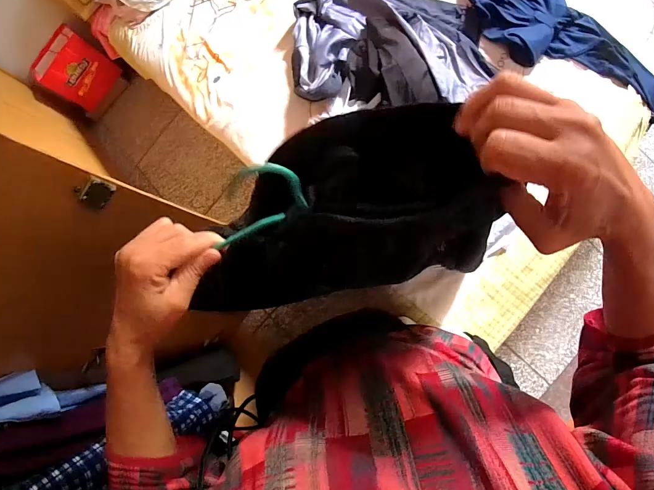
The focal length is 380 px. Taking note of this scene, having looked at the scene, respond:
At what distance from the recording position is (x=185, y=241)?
28.7 cm

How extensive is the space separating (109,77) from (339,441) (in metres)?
1.918

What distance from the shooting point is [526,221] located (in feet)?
0.655

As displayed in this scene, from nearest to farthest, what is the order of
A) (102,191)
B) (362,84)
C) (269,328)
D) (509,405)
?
(509,405) < (102,191) < (362,84) < (269,328)

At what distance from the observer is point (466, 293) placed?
0.807 meters

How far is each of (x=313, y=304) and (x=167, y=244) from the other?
123.6cm

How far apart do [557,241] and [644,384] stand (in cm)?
16.6

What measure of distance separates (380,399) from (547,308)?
122.3cm

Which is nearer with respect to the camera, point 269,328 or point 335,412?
point 335,412

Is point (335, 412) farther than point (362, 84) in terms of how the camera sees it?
No

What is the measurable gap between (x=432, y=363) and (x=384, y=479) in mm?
145

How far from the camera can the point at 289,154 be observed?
291 millimetres

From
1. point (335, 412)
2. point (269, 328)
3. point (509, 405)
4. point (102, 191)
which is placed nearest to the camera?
point (509, 405)

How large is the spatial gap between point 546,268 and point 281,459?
2.550 feet

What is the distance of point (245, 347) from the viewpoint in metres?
1.505

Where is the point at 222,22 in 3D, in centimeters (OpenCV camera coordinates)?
(-35.5, -73.1, 105.8)

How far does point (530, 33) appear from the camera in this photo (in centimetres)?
81.1

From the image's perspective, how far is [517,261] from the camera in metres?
0.790

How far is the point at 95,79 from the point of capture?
57.22 inches

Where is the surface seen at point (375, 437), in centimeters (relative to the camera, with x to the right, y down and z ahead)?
(3.6, 15.0, 26.5)

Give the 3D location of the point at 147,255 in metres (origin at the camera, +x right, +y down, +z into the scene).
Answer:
(-0.139, 0.009, 0.270)

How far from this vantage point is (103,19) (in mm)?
1184
